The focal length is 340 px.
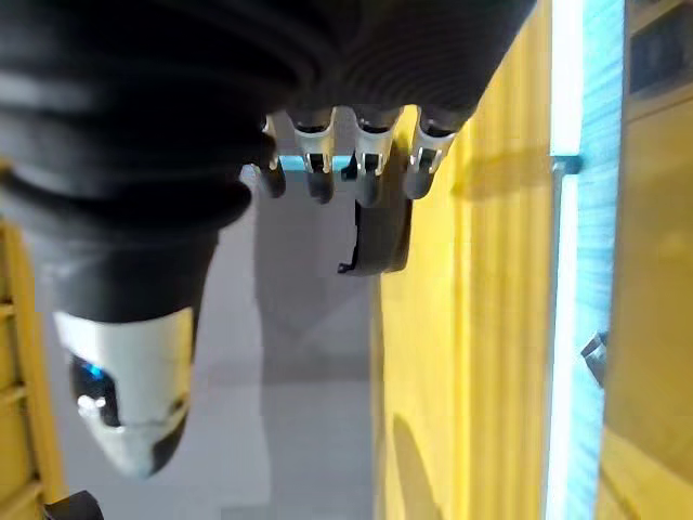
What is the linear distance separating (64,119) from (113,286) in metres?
0.027

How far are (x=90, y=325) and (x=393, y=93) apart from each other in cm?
8.3

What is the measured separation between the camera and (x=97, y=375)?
7.2 centimetres

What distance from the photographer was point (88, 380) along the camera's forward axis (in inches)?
2.88

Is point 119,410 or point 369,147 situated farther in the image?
point 369,147

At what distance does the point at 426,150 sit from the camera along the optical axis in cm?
13.7

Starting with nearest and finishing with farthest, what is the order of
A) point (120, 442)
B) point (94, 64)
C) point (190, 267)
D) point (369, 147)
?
point (94, 64), point (190, 267), point (120, 442), point (369, 147)

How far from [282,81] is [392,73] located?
2.7 centimetres

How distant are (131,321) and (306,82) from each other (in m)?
0.058

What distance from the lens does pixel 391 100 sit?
0.085 m

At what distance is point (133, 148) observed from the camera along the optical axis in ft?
0.165

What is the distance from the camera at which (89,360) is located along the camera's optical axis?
0.071 m

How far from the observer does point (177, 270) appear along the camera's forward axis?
64 millimetres

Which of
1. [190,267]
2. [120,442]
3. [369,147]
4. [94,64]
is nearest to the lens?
[94,64]

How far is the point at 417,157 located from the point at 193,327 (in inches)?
4.47

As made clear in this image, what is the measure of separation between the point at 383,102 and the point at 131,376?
8.6cm

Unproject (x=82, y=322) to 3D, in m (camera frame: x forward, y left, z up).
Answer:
(0.066, 0.048, -0.009)

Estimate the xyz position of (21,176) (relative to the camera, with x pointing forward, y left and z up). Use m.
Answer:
(0.055, 0.050, 0.016)

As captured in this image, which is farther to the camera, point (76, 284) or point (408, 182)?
point (408, 182)

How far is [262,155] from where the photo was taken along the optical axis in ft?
0.240

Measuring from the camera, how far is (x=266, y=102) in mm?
65

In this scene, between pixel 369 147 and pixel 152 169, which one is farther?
pixel 369 147

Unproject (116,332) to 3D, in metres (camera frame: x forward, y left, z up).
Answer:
(0.066, 0.041, -0.011)
